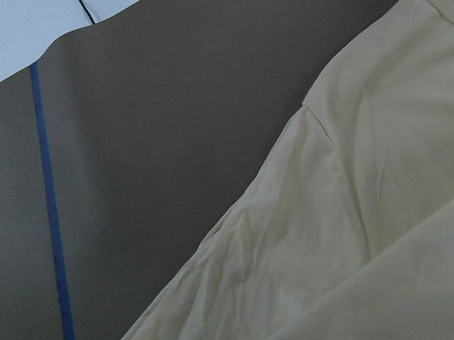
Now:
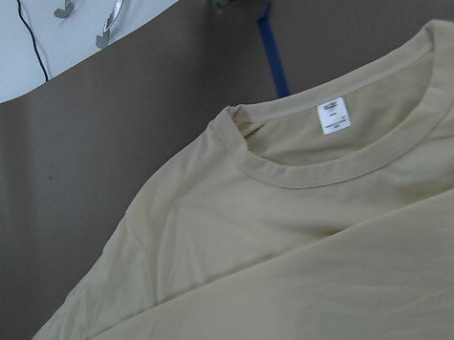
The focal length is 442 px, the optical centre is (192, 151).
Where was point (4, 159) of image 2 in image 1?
[80, 94]
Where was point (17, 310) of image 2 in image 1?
[114, 277]
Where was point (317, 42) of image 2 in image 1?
out of view
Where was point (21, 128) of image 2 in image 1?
[106, 54]
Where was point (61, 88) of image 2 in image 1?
[166, 0]
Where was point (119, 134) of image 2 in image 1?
[263, 31]
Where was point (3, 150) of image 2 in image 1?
[78, 83]
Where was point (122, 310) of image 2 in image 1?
[303, 240]
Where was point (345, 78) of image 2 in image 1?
out of view
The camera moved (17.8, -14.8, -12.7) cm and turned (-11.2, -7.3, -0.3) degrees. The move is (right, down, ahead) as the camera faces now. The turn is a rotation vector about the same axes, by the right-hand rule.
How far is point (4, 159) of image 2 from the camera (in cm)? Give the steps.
Match in image 1: (80, 94)
Lens distortion: small
Without the rotation = (80, 94) rotated by (11.2, 7.3, 0.3) degrees = (135, 5)
Shift in y = 5 - 159 = -154 px
Pixels from centre = 5 - 151 = -146 px
Depth = (focal length × move down - pixels from centre × move ahead) / shift = (442 × (-14.8) - (-146) × (-12.7)) / (-154) = (-6541.6 - 1854.2) / (-154) = -8395.8 / (-154) = 54.5 cm
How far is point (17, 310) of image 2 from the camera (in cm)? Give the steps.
Match in image 1: (114, 277)
Lens distortion: small
Without the rotation = (114, 277) rotated by (11.2, 7.3, 0.3) degrees = (173, 186)
Shift in x = 173 - 17 = 156 px
Pixels from centre = 173 - 192 = -19 px
Depth = (focal length × move right - pixels from centre × move ahead) / shift = (442 × 17.8 - (-19) × (-12.7)) / 156 = (7867.6 - 241.3) / 156 = 7626.3 / 156 = 48.9 cm
